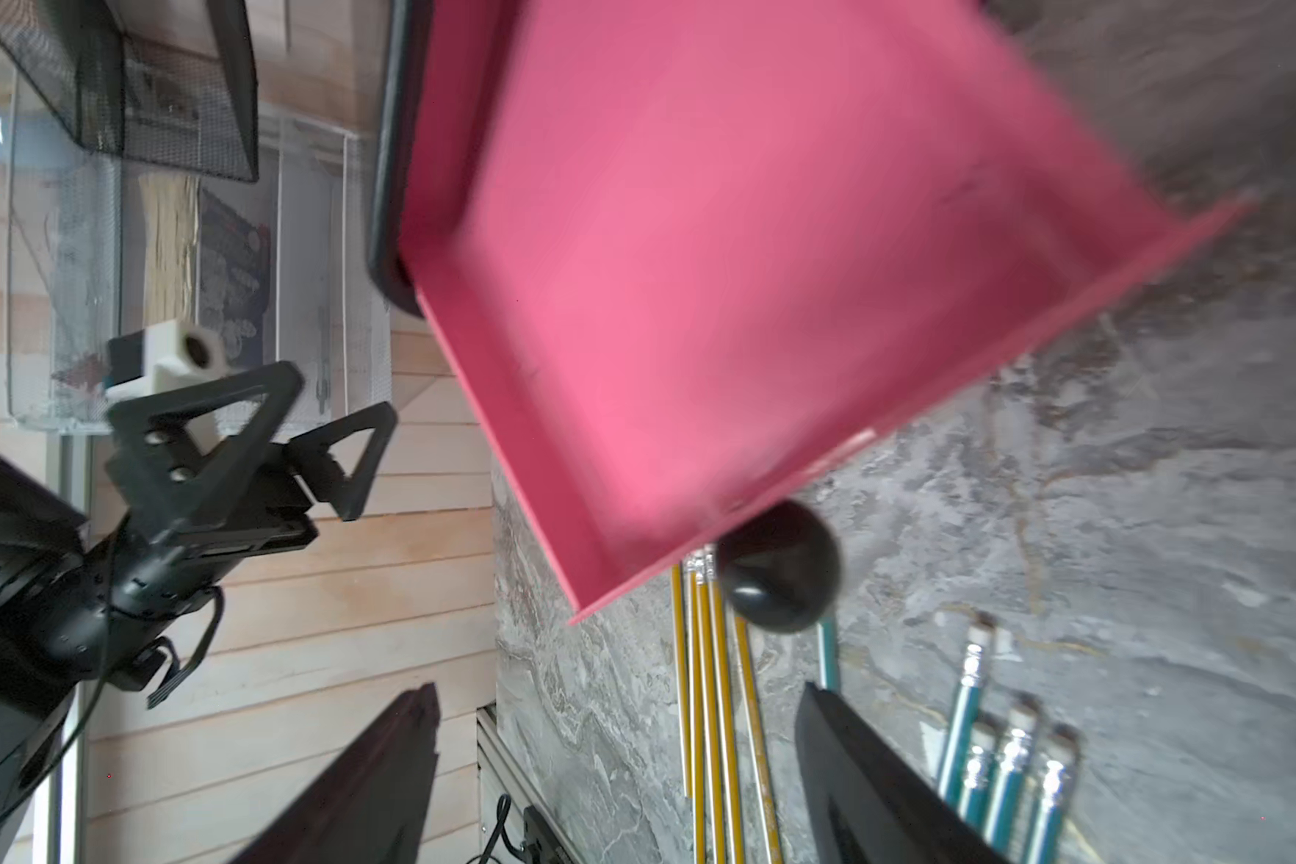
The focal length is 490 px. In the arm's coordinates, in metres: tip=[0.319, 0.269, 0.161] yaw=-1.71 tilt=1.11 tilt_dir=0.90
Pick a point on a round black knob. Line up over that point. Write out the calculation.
Round black knob: pixel (778, 558)
Going straight down, the gripper lands at: (1005, 596)
Error right in the image ≈ 0.004 m
Error up in the image ≈ 0.025 m
Image right, in the arm's axes = (cos(yaw), sin(yaw)) = (cos(-1.71), sin(-1.71)) = (-0.139, -0.990)
Image up, in the arm's axes = (-sin(yaw), cos(yaw)) = (0.990, -0.139)
Move = error right · image right + error up · image up = 0.004 · (-0.139, -0.990) + 0.025 · (0.990, -0.139) = (0.024, -0.007) m
New position = tip + move = (0.319, 0.269) + (0.024, -0.007) = (0.343, 0.262) m
Distance to move = √(0.024² + (-0.007)²) = 0.025 m
Lined up before moving (within 0.02 m)? 0.025 ≥ 0.02, so no
